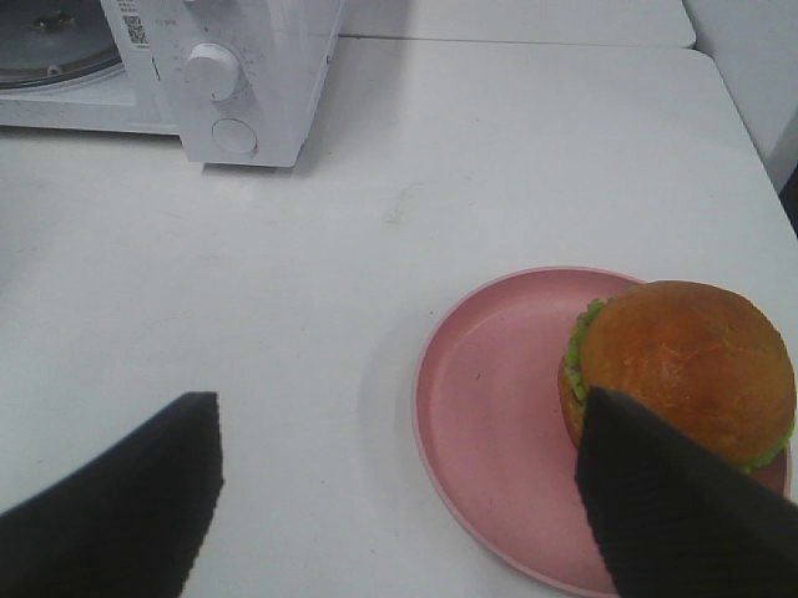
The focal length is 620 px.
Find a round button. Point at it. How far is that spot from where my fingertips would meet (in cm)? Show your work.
Where the fingertips would meet: pixel (400, 436), depth ≈ 12.0 cm
Round button: pixel (212, 65), depth ≈ 43.8 cm
Ahead = object depth − fingertip depth = 43.8 − 12.0 = 31.8 cm
Right of the fingertips ≈ -13.1 cm
Down from the fingertips ≈ -17.8 cm
Straight-line distance = √(ahead² + right² + down²) = √(31.8² + (-13.1)² + (-17.8)²) = 38.7 cm
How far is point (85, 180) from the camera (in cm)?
54.1
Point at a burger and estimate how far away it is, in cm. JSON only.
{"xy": [691, 349], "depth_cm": 29.0}
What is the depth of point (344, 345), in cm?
42.7
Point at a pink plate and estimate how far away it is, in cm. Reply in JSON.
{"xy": [496, 449], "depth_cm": 36.8}
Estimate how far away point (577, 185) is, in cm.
53.0
